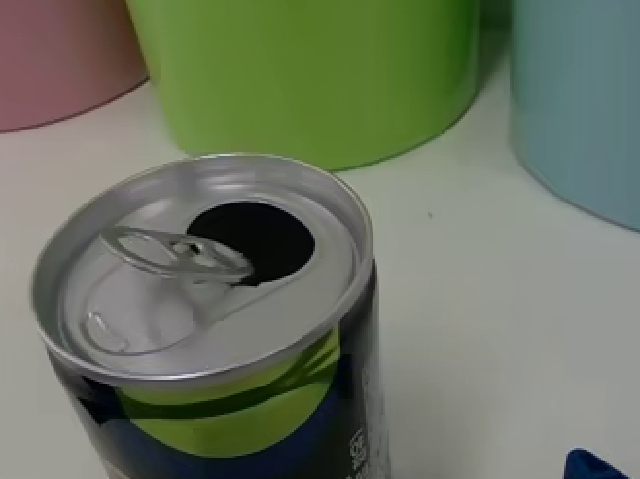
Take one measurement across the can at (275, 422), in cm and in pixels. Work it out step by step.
Physical size: about 4.5 cm
Edges: (91, 438), (382, 413)
Apparent size = sqrt((382 - 91)^2 + (438 - 413)^2) = 292 px
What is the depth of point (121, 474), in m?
0.12
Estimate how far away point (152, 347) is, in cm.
10.2
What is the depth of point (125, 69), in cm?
38.1
